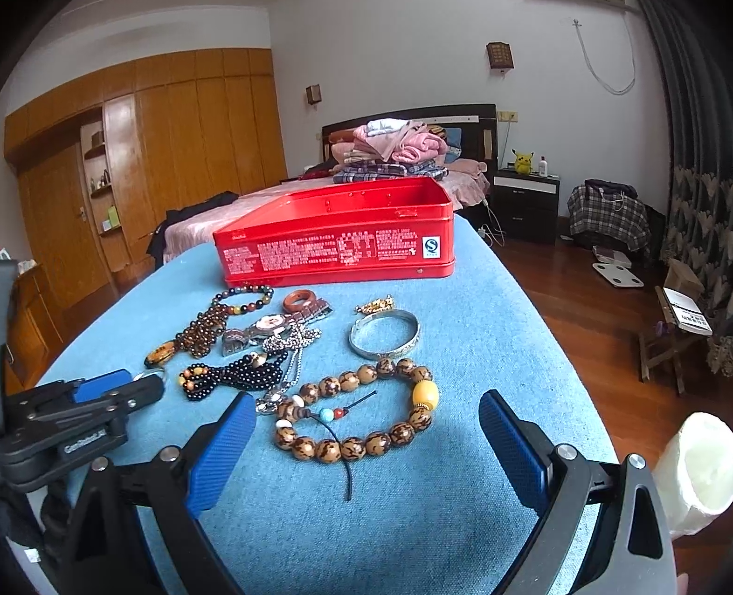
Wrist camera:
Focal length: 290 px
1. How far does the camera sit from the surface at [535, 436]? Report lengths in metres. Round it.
About 0.07 metres from the camera.
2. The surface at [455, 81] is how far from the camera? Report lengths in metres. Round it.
Roughly 1.84 metres.
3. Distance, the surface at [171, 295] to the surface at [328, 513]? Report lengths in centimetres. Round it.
Best guess: 35 centimetres.
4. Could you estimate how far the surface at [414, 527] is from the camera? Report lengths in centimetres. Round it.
That's 8 centimetres.
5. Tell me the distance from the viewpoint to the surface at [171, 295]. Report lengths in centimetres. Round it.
32 centimetres from the camera.
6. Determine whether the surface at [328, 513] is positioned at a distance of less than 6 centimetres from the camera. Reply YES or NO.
NO.
